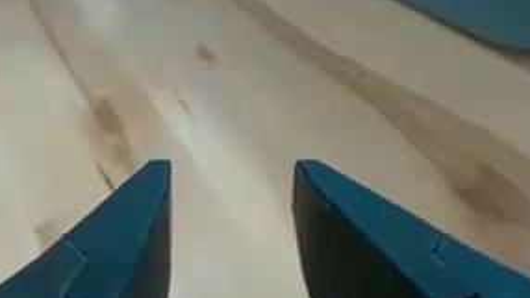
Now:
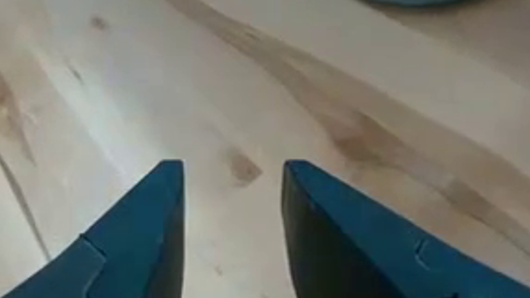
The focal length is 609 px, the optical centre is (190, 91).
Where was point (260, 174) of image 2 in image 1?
hidden
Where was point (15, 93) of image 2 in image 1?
[124, 121]
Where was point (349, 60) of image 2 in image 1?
[468, 105]
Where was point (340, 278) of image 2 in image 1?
on the gripper
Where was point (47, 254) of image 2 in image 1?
hidden
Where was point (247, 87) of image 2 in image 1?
[359, 129]
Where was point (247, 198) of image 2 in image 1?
hidden
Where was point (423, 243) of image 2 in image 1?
on the gripper
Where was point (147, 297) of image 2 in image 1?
on the gripper
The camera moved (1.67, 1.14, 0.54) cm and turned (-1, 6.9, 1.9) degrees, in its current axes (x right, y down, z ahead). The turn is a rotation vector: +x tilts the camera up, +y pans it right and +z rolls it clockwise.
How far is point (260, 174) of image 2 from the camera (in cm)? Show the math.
In image 1: hidden, so can't triangulate
Depth by eye ≈ 23.1 cm
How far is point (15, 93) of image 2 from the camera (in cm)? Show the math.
In image 1: (124, 121)
Lens distortion: small
Without the rotation = (124, 121) rotated by (1, -6.9, -1.9) degrees = (49, 114)
Parallax in x = 49 - 15 = 34 px
Pixels from centre = 49 - 190 = -141 px
Depth = (focal length · move right - pixels from centre · move ahead) / parallax = (609 · 1.67 - (-141) · 0.54) / 34 = (1017.03 - (-76.14)) / 34 = 1093.17 / 34 = 32.2 cm
